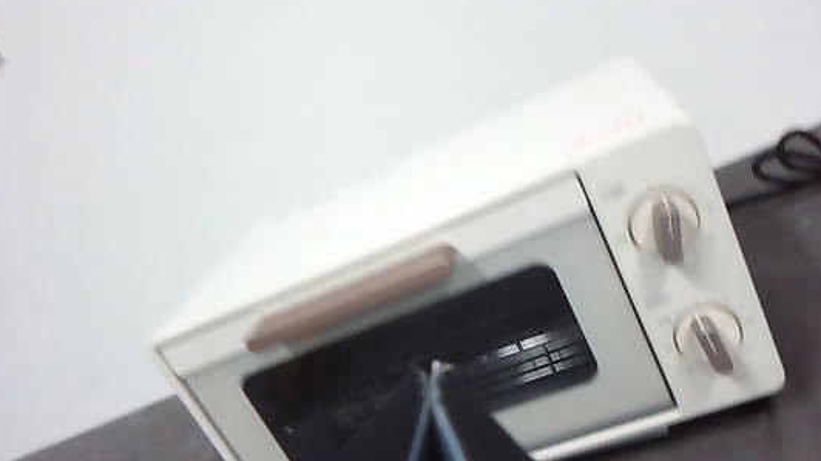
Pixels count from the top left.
**How far in front of the end effector tip, along its axis, is the oven at pixel (471, 298)? Answer in mm. Just the number.**
274

**What's the horizontal offset of the oven at pixel (471, 298) from the tool tip in this view? Answer in mm.**
right: 20

